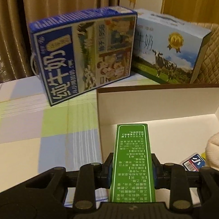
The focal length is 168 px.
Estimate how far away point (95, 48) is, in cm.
39.8
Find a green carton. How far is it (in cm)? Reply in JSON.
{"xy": [132, 160], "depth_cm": 11.8}
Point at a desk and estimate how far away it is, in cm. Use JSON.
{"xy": [13, 130], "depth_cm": 36.1}
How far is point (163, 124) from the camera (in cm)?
42.5
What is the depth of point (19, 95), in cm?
45.1
